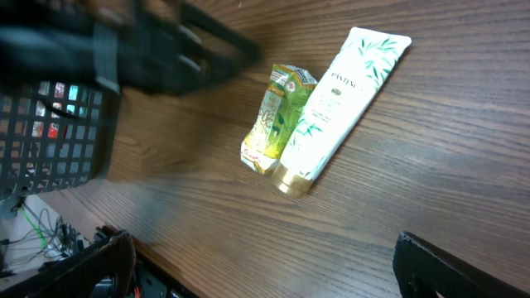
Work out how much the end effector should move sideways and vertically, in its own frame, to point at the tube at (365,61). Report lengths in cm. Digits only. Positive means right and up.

(+11.2, +3.5)

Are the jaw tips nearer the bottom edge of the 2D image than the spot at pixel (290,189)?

yes

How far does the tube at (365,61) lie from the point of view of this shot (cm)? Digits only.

29.5

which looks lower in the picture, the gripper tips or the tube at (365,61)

the gripper tips

